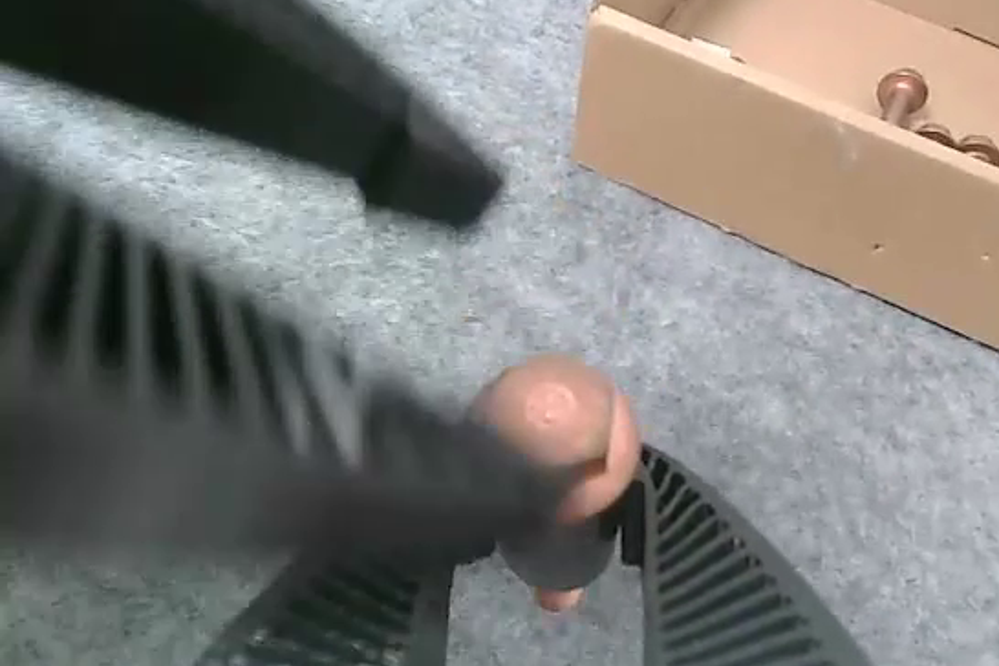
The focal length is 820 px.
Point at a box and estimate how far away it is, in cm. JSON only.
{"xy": [745, 32], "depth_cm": 38.1}
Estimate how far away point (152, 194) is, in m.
0.284
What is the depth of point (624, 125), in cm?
29.4
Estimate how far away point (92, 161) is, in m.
0.288
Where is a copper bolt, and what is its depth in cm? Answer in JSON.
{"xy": [901, 92], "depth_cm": 35.0}
